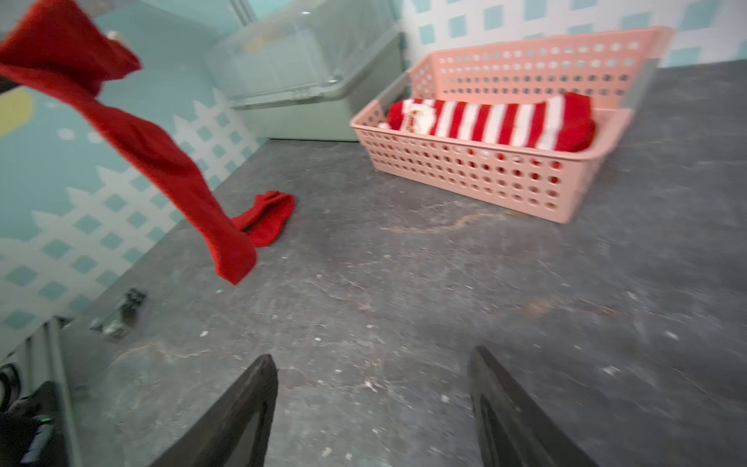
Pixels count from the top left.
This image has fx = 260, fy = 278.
(1) Toward which side edge of the image should the striped Santa sock be moved to line up with the gripper?
(1) right (2) left
Solution: 2
(2) Need to move the gripper toward the pink basket near (603, 65) — which way sideways should it go?
(1) right (2) left
Solution: 1
(3) what vertical direction in the picture gets the gripper closer to the pink basket near (603, 65), down or up?
(1) up (2) down
Solution: 1
